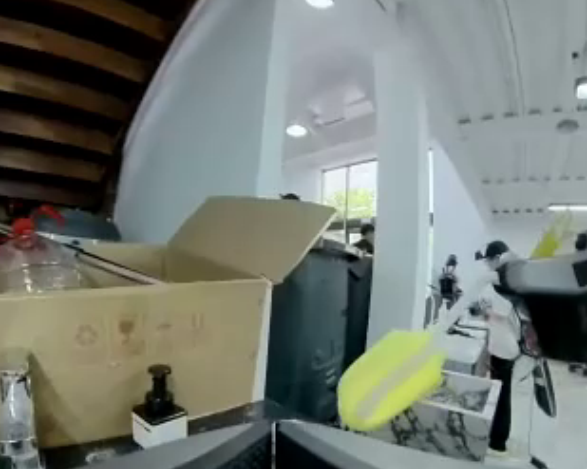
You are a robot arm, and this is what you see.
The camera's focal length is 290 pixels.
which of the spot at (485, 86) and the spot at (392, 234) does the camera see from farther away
spot at (485, 86)

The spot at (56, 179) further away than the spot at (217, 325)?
yes

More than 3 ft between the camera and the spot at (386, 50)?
yes

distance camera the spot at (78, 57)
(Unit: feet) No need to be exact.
4

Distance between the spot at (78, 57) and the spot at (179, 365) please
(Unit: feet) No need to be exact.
6

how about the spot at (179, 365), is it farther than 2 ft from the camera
no

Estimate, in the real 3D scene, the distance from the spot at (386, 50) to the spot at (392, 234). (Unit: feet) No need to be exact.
4

